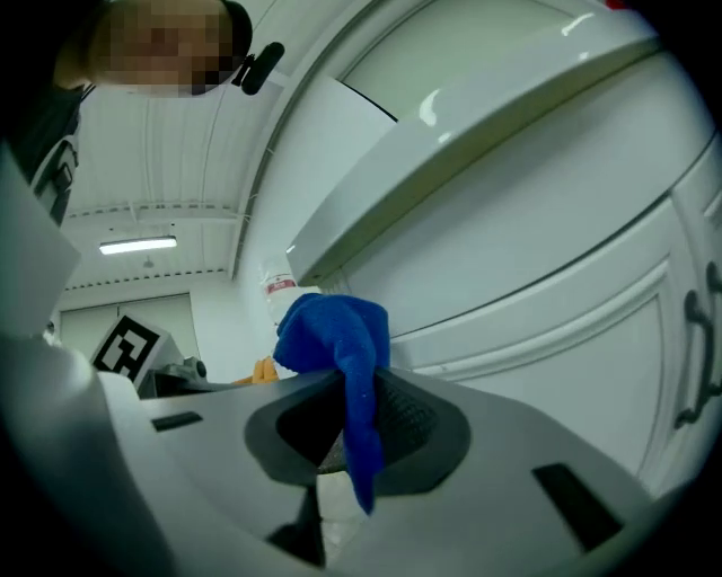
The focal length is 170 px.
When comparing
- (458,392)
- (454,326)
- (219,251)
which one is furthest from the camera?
(219,251)

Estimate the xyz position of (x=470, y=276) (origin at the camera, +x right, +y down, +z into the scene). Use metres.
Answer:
(0.080, -0.005, 0.111)

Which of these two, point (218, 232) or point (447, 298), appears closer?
point (447, 298)

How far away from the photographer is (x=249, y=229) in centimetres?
224.1

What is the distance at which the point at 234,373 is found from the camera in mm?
2457

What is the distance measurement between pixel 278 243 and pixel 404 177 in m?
1.677

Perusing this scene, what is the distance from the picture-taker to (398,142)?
10.2 centimetres

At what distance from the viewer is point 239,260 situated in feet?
9.684

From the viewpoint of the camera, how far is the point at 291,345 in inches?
4.10

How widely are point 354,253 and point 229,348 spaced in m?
3.725

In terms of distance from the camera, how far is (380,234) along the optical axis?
0.519ft

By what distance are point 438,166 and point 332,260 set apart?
12.8 centimetres

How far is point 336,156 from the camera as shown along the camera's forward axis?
87.7cm

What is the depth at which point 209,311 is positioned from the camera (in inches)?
107.41

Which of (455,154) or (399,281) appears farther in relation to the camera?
(399,281)

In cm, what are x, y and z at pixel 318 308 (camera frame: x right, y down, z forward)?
(-2.7, 1.5, 10.6)

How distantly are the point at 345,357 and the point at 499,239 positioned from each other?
0.419 ft

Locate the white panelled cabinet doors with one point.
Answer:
(563,338)
